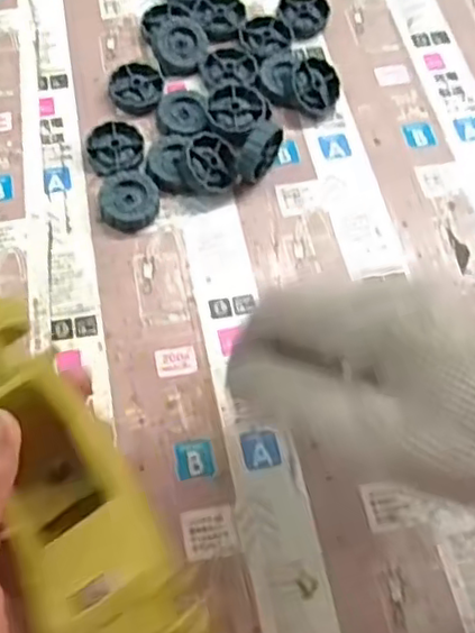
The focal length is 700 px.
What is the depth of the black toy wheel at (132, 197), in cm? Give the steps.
Endpoints: (129, 170), (129, 234)
Physical size ≈ 4.1 cm
Apparent size = 234 − 170 = 64 px
Distance = focal length × physical size ÷ apparent size = 700 × 4.1 ÷ 64 = 44.8 cm
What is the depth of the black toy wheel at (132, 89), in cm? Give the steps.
Endpoints: (107, 88), (163, 88)
Physical size ≈ 4.0 cm
Apparent size = 163 − 107 = 56 px
Distance = focal length × physical size ÷ apparent size = 700 × 4.0 ÷ 56 = 50.0 cm
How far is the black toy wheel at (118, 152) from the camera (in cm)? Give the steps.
Endpoints: (85, 149), (144, 149)
Physical size ≈ 3.9 cm
Apparent size = 144 − 85 = 59 px
Distance = focal length × physical size ÷ apparent size = 700 × 3.9 ÷ 59 = 46.3 cm
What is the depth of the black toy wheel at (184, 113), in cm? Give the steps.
Endpoints: (155, 114), (206, 114)
Physical size ≈ 3.5 cm
Apparent size = 206 − 155 = 51 px
Distance = focal length × physical size ÷ apparent size = 700 × 3.5 ÷ 51 = 48.0 cm
